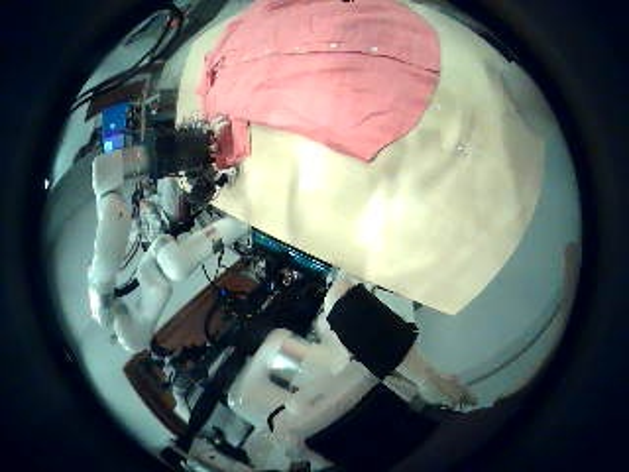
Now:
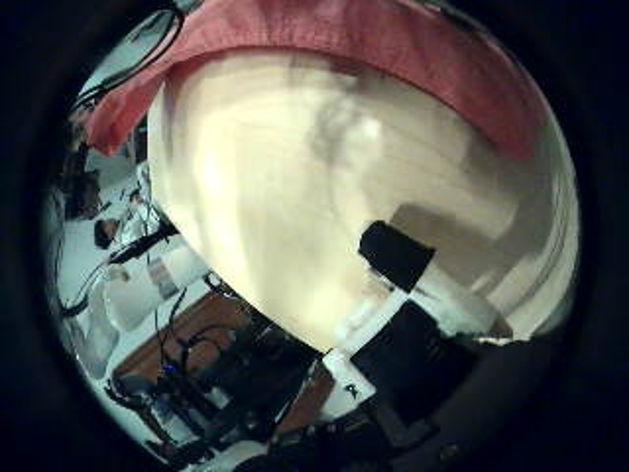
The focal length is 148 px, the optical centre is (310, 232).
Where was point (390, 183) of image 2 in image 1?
[335, 174]
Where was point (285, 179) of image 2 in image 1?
[308, 174]
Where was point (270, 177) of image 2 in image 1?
[302, 173]
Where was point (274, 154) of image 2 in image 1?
[304, 166]
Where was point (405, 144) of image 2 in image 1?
[338, 165]
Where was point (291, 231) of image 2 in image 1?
[309, 190]
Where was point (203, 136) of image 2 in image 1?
[266, 154]
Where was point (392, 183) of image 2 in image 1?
[335, 174]
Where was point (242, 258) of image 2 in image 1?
[283, 208]
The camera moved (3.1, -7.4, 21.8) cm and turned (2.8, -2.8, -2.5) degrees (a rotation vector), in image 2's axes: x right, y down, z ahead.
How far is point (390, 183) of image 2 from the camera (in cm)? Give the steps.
In image 1: (335, 174)
Lens distortion: too large to triangulate
Depth ≈ 6.2 cm
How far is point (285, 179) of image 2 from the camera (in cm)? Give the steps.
In image 1: (308, 174)
Lens distortion: small
With the camera's turn undone = (308, 174) rotated by (-2.8, 2.8, 2.5) degrees = (318, 182)
Disparity in x = 318 - 285 = 33 px
Pixels from centre = 318 - 310 = 8 px
Depth = (focal length * move right - pixels from centre * move ahead) / disparity = (148 * 3.1 - 8 * 21.8) / 33 = (458.8 - 174.4) / 33 = 284.4 / 33 = 8.6 cm
